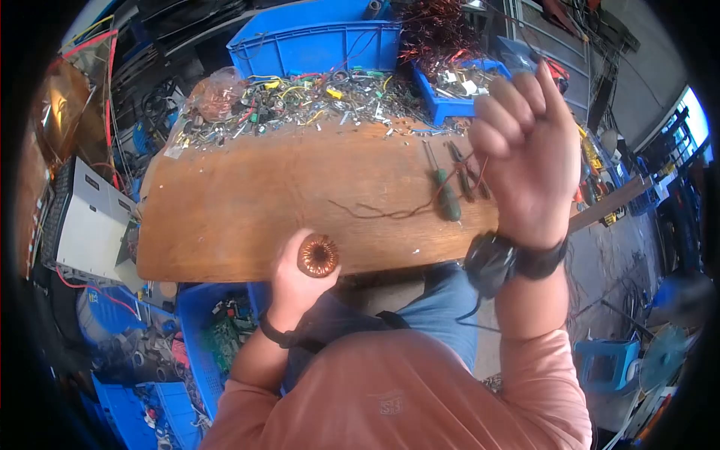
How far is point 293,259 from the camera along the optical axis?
0.945 feet

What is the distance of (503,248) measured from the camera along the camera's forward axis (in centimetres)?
15.2

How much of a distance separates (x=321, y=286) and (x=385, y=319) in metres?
0.302

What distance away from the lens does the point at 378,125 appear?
51.4cm

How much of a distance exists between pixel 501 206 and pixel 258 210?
420mm

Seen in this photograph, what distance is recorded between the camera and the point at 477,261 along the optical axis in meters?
0.149

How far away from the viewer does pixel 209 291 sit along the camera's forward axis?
71.7cm

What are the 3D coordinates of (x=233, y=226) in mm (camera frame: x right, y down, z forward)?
(-271, 14, 414)

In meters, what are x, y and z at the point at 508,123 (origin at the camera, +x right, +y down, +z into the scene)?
(0.092, -0.063, 0.120)

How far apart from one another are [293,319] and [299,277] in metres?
0.071

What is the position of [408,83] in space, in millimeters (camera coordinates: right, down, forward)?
(117, -387, 569)

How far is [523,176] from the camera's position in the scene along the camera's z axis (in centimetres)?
12.4

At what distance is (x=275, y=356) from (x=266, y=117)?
1.782ft

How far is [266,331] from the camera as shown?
289mm

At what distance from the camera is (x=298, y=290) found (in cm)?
28.8

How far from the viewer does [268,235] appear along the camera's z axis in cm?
41.3
